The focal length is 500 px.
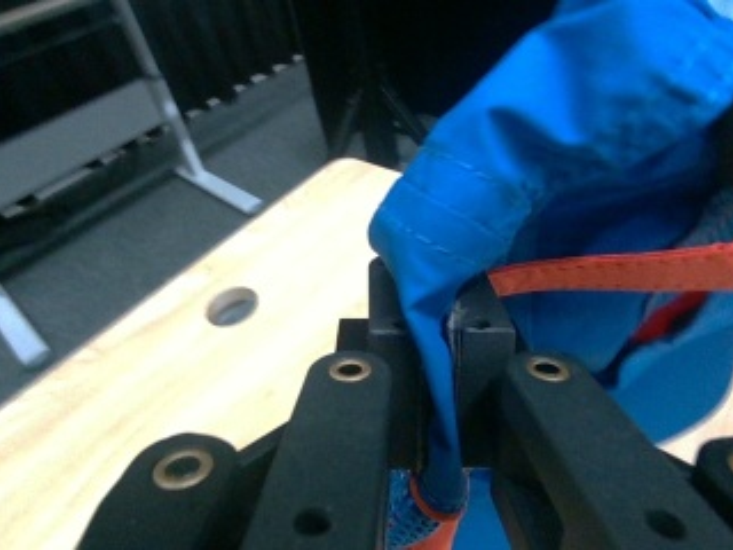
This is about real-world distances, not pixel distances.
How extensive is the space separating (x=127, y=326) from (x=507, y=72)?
46.5 centimetres

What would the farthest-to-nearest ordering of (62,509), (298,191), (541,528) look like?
1. (298,191)
2. (62,509)
3. (541,528)

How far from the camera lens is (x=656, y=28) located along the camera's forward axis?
74 millimetres

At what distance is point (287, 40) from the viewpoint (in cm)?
239.2

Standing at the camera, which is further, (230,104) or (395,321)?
(230,104)

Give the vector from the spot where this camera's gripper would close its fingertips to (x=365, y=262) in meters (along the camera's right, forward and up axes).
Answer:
(-0.012, 0.368, 0.020)

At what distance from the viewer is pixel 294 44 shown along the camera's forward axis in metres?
2.433

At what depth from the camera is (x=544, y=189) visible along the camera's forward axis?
0.088 m

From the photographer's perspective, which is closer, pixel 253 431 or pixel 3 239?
pixel 253 431

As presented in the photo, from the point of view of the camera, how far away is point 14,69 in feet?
5.160

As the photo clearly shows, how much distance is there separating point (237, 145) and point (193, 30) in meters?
0.538

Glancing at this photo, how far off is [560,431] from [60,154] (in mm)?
1763

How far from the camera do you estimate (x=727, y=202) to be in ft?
0.327

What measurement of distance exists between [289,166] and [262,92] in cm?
72.9

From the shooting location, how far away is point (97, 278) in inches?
60.08

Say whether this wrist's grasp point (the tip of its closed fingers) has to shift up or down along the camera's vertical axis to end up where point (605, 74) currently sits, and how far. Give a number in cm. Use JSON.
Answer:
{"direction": "up", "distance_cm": 3.9}

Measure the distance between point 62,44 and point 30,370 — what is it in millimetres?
1077

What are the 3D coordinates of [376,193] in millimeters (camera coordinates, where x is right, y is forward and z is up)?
(12, 559, 91)

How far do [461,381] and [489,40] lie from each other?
1565mm

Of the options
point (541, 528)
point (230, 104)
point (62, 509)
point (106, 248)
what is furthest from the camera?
point (230, 104)

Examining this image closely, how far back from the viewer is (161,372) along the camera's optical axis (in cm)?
42.4

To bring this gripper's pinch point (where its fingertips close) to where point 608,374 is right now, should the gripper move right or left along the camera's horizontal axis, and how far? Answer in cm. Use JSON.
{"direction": "right", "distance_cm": 5.0}

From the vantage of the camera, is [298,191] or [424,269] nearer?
[424,269]

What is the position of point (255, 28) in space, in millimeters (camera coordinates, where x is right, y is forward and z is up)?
(-501, 2243, 1111)

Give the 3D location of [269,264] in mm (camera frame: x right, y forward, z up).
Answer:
(-98, 502, 10)

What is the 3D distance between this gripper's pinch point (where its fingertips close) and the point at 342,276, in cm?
36.1

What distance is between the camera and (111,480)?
35.8 centimetres
